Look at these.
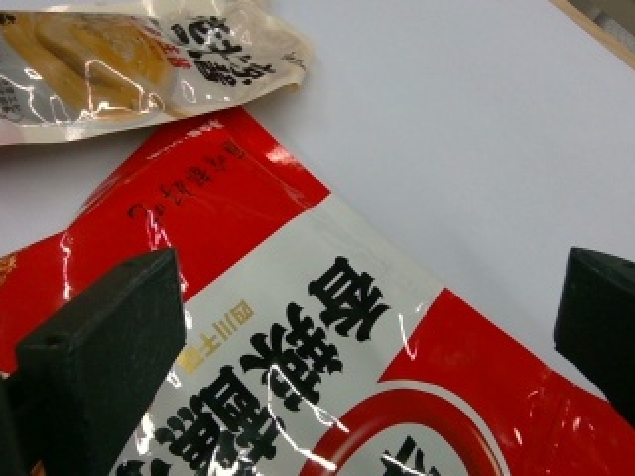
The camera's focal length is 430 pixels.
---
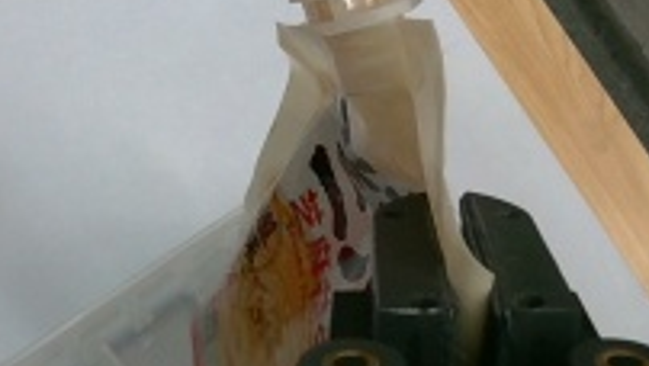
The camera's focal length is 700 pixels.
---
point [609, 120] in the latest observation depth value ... 44.3 cm.
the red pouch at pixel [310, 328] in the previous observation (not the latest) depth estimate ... 13.8 cm.
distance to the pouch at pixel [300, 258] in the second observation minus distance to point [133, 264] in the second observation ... -13.3 cm.
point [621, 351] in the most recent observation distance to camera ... 7.0 cm.
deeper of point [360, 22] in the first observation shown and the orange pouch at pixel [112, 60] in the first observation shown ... Point [360, 22] in the first observation shown.
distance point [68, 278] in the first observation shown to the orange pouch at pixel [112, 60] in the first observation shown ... 8.6 cm.
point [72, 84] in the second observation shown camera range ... 30.1 cm.
